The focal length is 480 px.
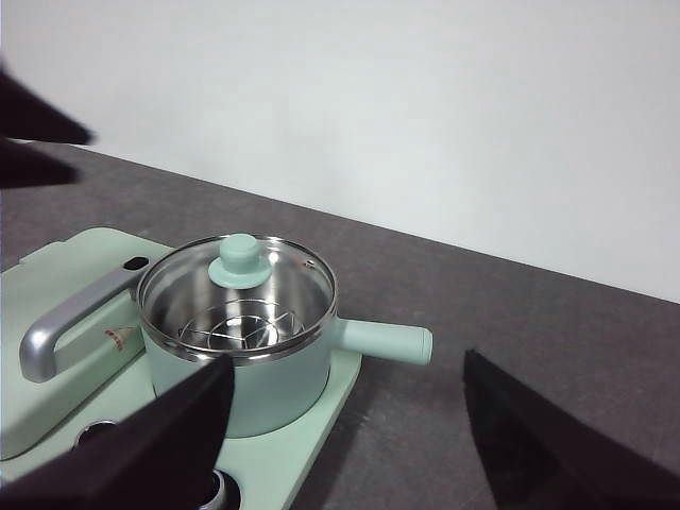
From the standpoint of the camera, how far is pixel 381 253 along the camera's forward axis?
73.3 cm

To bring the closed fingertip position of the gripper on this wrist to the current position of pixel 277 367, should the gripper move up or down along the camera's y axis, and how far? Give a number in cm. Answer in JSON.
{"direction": "down", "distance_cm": 5.2}

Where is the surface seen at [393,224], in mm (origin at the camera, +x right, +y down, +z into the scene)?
(76, -48, 802)

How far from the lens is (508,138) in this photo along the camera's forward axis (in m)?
0.676

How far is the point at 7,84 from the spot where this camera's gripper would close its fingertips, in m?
0.232

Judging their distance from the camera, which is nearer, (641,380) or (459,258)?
(641,380)

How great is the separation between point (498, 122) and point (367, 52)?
0.213 meters

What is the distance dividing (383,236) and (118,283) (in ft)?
1.475

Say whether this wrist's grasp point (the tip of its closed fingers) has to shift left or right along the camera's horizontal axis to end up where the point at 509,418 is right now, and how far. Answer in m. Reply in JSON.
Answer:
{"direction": "right", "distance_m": 0.030}

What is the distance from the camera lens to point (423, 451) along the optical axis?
1.460 feet

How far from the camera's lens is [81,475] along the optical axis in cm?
7.1

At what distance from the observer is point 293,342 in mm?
345

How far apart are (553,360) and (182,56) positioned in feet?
2.387

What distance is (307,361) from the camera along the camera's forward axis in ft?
1.199

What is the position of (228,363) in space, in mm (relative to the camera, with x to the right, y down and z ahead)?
(-29, 27, 118)

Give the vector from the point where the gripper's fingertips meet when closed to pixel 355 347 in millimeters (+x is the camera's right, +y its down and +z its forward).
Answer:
(5, 49, 276)

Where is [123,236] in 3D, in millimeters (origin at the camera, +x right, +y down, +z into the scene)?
(-254, -19, 544)

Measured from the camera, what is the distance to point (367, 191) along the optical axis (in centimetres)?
79.4

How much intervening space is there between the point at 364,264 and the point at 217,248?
30.8 cm

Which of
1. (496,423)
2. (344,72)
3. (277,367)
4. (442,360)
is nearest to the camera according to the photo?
(496,423)

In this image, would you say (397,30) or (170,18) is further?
(170,18)

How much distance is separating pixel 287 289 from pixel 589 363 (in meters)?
0.374

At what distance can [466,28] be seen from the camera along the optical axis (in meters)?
0.633

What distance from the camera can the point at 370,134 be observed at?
747 millimetres

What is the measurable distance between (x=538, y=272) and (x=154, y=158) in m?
0.719

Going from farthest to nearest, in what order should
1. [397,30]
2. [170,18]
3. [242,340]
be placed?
[170,18] > [397,30] > [242,340]

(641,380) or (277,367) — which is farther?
(641,380)
